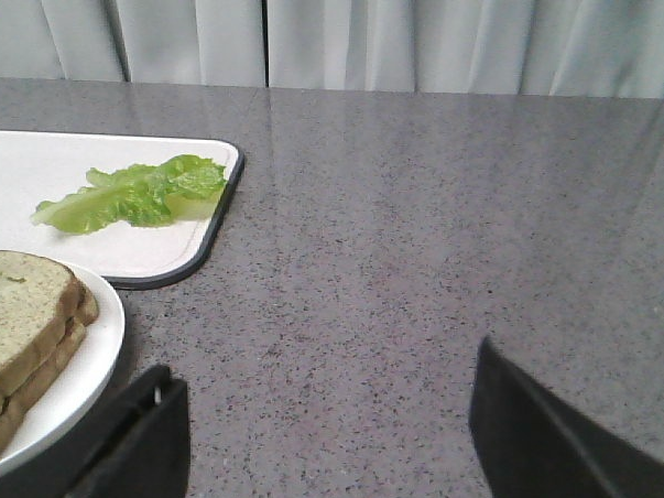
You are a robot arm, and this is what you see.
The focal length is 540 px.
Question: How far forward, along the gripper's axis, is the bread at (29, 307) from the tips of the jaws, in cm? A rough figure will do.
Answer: 19cm

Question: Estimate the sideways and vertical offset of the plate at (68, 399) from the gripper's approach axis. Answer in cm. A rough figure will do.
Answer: 15cm to the left / 12cm down

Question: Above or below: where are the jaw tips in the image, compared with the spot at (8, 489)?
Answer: above

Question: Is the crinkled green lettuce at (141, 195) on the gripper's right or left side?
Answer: left

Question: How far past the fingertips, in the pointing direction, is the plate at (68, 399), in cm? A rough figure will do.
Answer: 17cm

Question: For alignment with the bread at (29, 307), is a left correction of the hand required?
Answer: yep

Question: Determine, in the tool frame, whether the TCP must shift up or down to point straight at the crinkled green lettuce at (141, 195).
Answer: down

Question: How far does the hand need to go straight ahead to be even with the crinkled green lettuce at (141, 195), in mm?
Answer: 357mm

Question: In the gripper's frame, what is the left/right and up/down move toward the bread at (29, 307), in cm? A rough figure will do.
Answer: 17cm to the left / 7cm down

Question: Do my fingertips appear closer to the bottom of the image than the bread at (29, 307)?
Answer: yep

